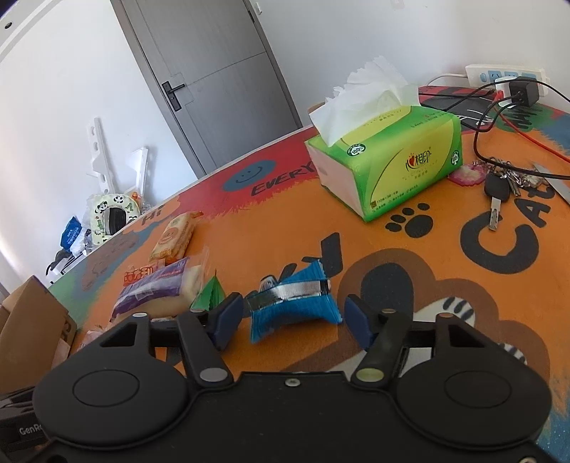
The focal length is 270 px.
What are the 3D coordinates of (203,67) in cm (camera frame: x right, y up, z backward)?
(-59.4, 111.4, -144.7)

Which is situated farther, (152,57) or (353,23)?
(152,57)

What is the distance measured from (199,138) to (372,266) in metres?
1.785

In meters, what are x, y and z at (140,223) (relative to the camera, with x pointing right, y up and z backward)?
(-0.298, 0.023, -0.461)

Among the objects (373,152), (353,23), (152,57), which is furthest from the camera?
(152,57)

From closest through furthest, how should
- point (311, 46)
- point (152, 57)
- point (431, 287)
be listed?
point (431, 287)
point (311, 46)
point (152, 57)

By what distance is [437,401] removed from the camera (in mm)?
43

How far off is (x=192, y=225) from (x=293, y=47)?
4.487 ft

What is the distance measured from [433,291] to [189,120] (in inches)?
72.12

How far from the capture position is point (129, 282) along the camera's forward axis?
0.245 meters

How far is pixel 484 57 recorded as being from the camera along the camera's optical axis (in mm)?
362

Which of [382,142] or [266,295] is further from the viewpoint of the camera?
[382,142]

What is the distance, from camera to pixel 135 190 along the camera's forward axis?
5.136ft

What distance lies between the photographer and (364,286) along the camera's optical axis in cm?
17.1

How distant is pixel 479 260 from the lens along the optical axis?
0.480 ft

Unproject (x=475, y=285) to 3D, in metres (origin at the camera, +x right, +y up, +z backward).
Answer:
(0.114, -0.031, -0.136)

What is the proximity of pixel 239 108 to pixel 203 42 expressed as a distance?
56.1 centimetres

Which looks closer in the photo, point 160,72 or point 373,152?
point 373,152

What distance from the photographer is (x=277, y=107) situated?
5.716 ft

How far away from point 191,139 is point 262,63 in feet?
2.366

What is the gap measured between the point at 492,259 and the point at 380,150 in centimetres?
11.5

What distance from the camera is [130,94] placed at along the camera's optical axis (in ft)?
4.436

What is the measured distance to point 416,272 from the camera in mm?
163
